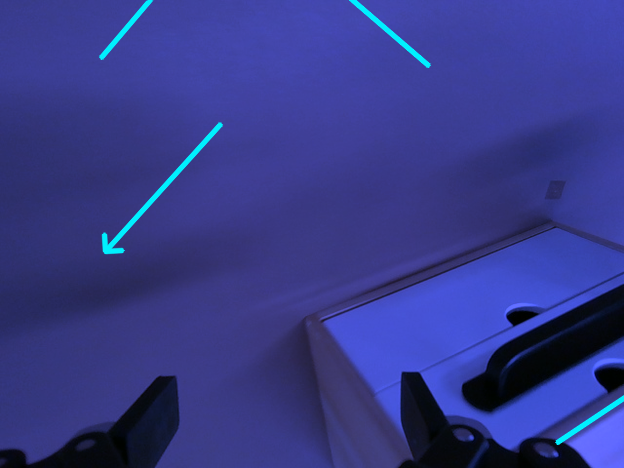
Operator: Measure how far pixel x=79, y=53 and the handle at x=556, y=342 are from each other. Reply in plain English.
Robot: 14.6 inches or so.
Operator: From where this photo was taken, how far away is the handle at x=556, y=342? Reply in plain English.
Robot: About 10.6 inches from the camera.
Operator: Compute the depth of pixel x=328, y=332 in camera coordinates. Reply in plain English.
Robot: Estimated at 13.8 inches.
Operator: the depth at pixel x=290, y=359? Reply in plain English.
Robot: It's about 15.2 inches away.
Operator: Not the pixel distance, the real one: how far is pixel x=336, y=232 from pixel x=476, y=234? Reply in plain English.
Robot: Close to 7.1 inches.
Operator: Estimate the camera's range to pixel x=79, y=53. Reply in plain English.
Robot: It's roughly 9.0 inches from the lens.
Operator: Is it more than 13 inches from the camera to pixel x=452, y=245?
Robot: yes
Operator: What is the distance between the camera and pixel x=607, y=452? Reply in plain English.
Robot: Somewhere near 10.2 inches.
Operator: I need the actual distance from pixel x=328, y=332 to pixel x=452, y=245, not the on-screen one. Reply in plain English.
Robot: They're about 7.0 inches apart.
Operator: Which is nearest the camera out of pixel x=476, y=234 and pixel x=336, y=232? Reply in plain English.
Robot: That would be pixel x=336, y=232.
